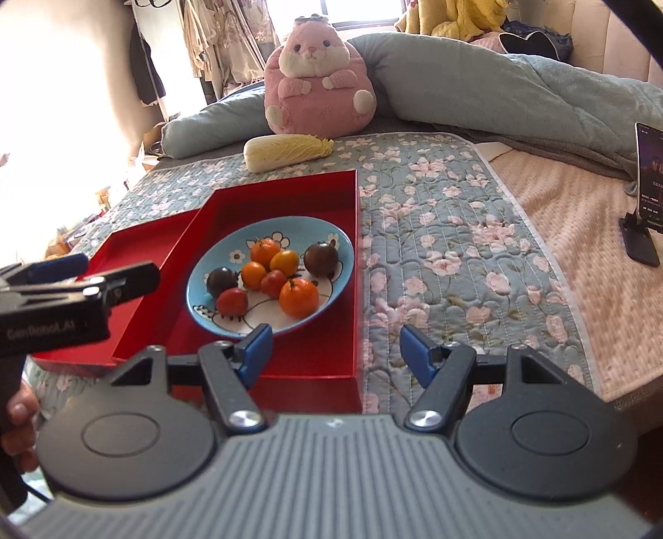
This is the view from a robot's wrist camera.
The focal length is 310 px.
(1) Compute the depth of the spot at [255, 169] in camera coordinates. Use metres. Answer in JSON.
Solution: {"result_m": 0.674}
(2) For this image, is the camera closer to the spot at [344, 147] or not, when compared with the spot at [80, 206]? Answer in JSON.
Solution: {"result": true}
(3) Camera distance of the spot at [216, 377] (metres)? Answer in JSON.
Solution: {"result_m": 0.070}
(4) The spot at [235, 217] and the spot at [128, 185]: which is further from the camera? Answer in JSON.
Solution: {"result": "spot at [128, 185]"}
(5) Please report the distance between the lens and the spot at [533, 86]. Use metres. Answer in JSON.
Solution: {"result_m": 0.553}
